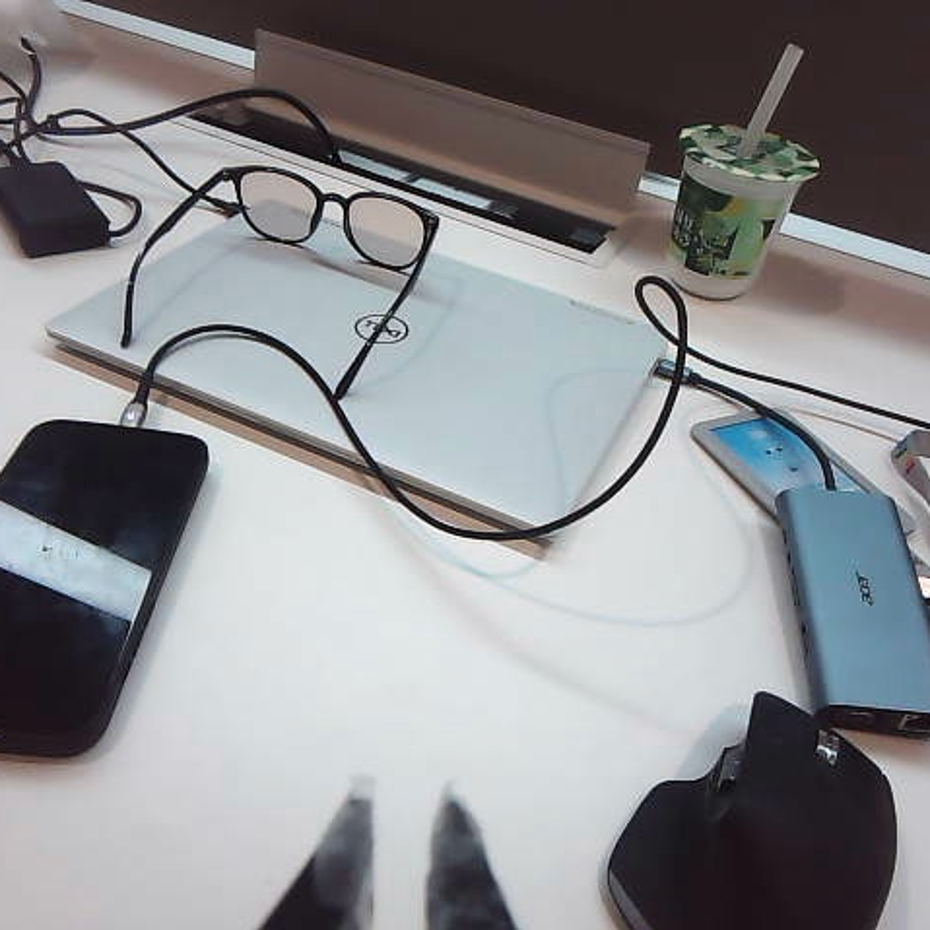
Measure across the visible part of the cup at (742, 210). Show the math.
Real size ~ 9.3 cm
Edge pixels: (734, 296), (748, 157)
Apparent size = sqrt((748 - 734)**2 + (296 - 157)**2) = 140 px
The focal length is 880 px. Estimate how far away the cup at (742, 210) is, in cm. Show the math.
Distance from the camera = focal length * real size / apparent size = 880 * 9.3 / 140 = 58.5 cm
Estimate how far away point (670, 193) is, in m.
0.741
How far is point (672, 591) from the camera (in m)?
0.398
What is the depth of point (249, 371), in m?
0.464
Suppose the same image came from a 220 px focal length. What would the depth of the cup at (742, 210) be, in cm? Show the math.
Distance from the camera = focal length * real size / apparent size = 220 * 9.3 / 140 = 14.6 cm
